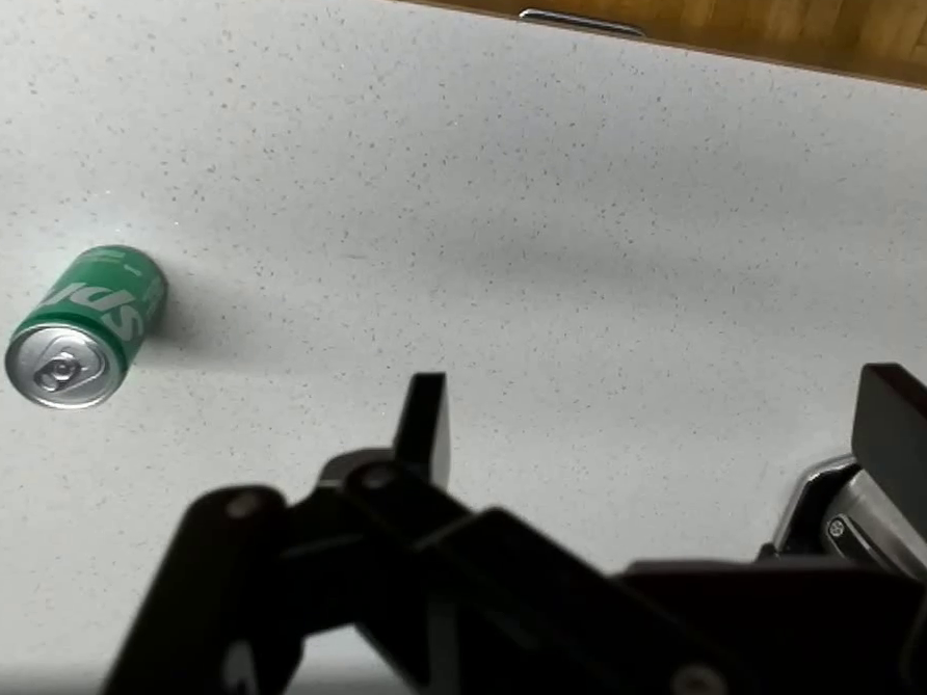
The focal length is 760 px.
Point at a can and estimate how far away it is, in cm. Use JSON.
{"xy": [75, 340], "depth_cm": 38.9}
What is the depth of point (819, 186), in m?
0.535
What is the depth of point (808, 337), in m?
0.593
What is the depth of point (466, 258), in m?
0.515
